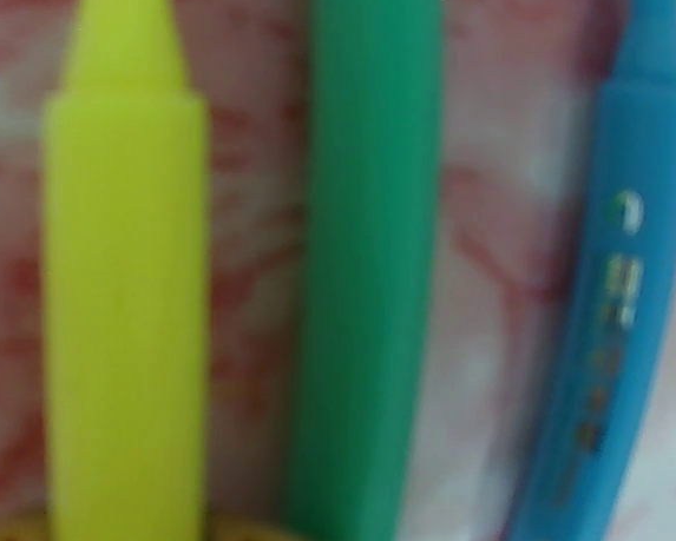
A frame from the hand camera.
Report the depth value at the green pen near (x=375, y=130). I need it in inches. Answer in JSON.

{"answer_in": 3.2}

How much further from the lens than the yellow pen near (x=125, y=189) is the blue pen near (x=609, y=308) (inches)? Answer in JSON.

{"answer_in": 1.3}

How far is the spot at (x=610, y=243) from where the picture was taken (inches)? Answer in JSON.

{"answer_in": 3.9}

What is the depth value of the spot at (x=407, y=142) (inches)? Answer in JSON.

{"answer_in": 3.2}

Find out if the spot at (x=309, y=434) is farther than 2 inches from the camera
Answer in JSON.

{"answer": true}

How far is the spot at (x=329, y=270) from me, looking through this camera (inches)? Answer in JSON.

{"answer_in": 3.4}

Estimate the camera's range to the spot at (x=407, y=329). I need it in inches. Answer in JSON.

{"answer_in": 3.5}

